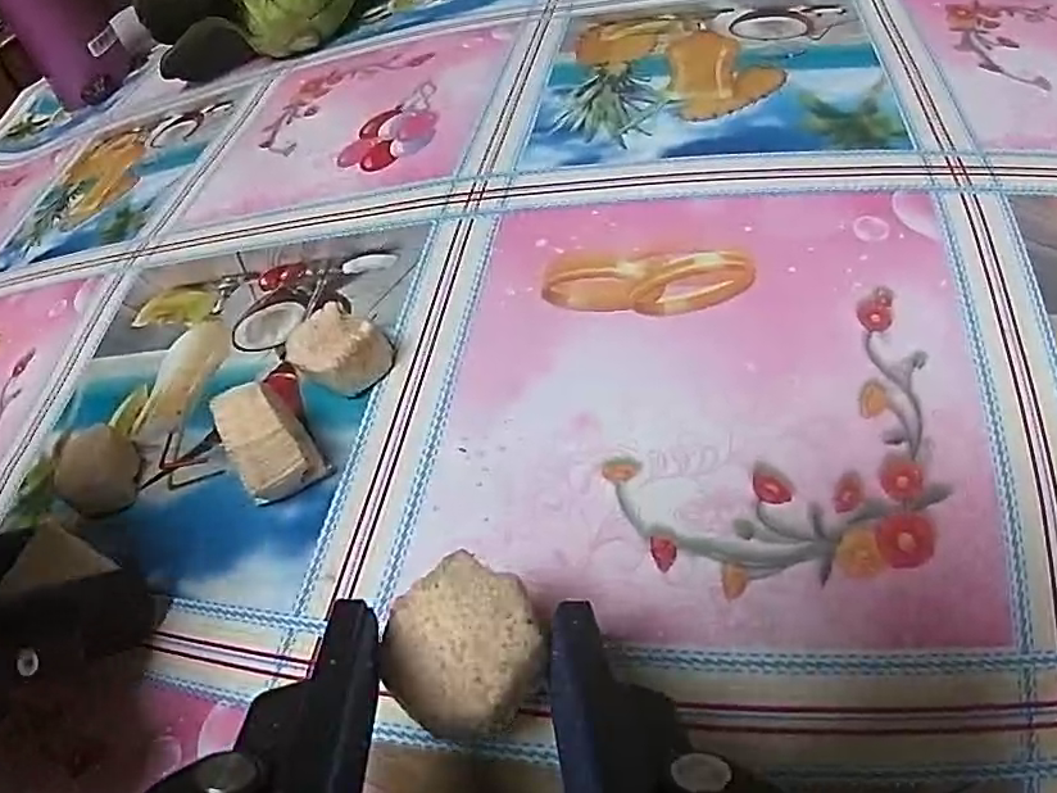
Input: At what distance from the camera does the pale fruit chunk near (x=467, y=648) appear?
A: 4.4 inches B: 7.1 inches C: 2.7 inches
Output: A
Input: Let's figure out how wide the pale fruit chunk near (x=467, y=648) is.
A: 1.5 inches B: 1.0 inches
Output: B
